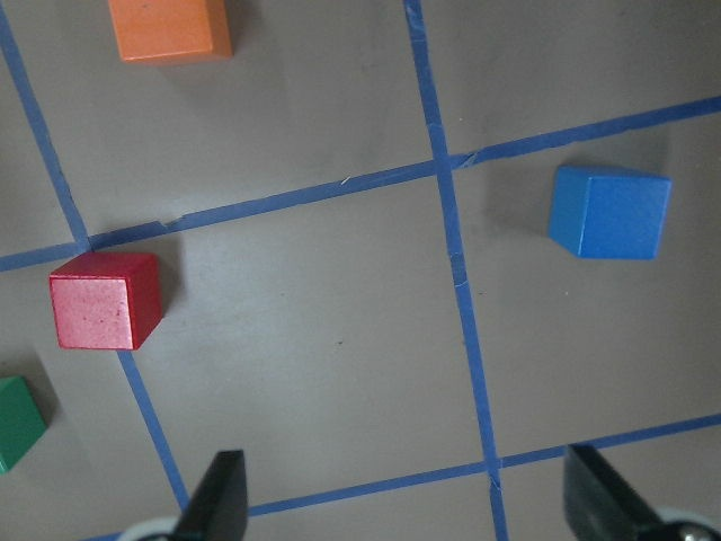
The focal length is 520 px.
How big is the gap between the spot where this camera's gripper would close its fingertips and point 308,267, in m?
0.21

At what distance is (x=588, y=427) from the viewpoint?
1.326ft

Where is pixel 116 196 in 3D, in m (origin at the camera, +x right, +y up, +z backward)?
(-0.161, 0.048, -0.342)

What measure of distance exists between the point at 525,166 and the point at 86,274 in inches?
11.08

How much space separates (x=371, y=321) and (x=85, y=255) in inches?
7.73

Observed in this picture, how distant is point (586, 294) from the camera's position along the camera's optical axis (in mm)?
370

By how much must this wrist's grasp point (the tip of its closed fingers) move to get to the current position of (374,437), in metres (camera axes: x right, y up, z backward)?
(-0.003, -0.071, -0.242)

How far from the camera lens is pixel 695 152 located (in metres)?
0.34

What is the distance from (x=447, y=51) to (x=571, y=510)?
267 millimetres

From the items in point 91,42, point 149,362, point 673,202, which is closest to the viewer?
point 91,42

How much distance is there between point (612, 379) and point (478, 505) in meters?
0.15

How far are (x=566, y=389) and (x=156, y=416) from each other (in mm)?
308

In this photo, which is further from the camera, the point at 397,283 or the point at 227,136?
the point at 397,283

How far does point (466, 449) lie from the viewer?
408 mm

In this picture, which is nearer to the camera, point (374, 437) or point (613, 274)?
point (613, 274)

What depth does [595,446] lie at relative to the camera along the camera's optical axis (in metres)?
0.41

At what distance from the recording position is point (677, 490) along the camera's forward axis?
0.42m

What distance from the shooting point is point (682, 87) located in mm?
328

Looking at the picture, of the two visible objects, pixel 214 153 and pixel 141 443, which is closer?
pixel 214 153

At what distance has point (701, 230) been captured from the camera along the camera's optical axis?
1.174 feet

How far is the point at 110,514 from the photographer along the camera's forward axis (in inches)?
16.49

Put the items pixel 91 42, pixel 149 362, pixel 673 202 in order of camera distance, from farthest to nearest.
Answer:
pixel 149 362 → pixel 673 202 → pixel 91 42

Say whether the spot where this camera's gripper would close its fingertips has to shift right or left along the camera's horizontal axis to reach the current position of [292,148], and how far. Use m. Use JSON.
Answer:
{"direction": "left", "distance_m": 0.057}

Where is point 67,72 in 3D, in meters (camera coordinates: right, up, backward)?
(-0.180, 0.120, -0.317)

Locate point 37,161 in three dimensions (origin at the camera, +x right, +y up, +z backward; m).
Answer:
(-0.208, 0.070, -0.334)

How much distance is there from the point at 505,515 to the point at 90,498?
1.093 ft

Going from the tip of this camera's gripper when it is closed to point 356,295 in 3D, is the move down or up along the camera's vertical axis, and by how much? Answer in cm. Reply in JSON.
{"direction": "up", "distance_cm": 4.0}
